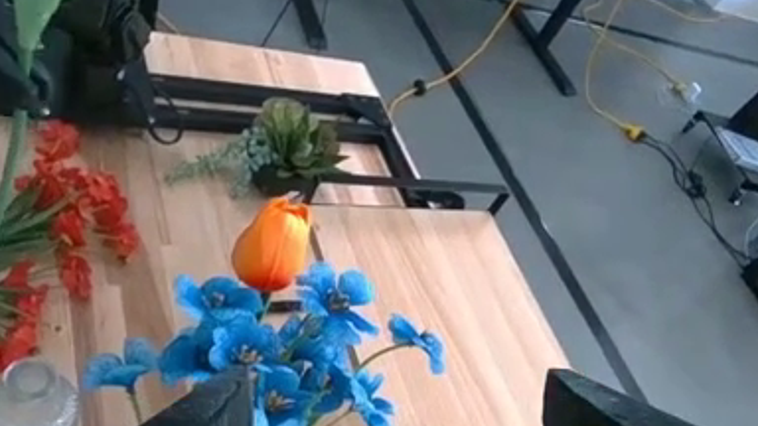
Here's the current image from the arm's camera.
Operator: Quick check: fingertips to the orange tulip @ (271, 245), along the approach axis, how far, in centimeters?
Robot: That'd be 17.4 cm.
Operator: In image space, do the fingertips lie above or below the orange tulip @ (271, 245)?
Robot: In the image, the fingertips are below the orange tulip @ (271, 245).
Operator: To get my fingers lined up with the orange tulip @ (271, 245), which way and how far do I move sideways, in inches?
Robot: Maybe 1.8 in to the left.
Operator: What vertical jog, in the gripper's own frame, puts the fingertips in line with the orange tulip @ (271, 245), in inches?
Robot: Move 1.2 in down.
